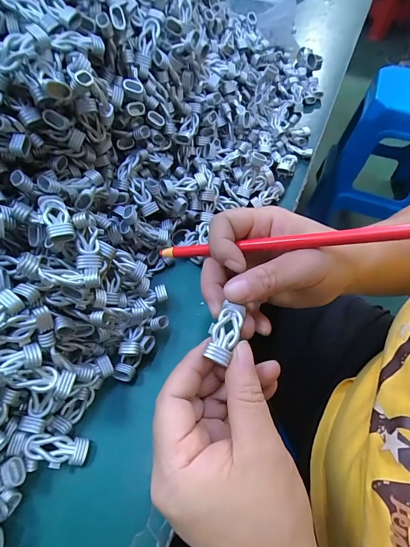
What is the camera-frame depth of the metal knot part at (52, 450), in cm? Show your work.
Edge pixels: (22, 447), (87, 454)
Real size parallel to the image plane: about 4.1 cm
Size in the image = sqrt((87 - 22)^2 + (454 - 447)^2) = 65 px
Focal length: about 310 px
Distance from the camera = focal length * real size / size in the image = 310 * 4.1 / 65 = 19.6 cm
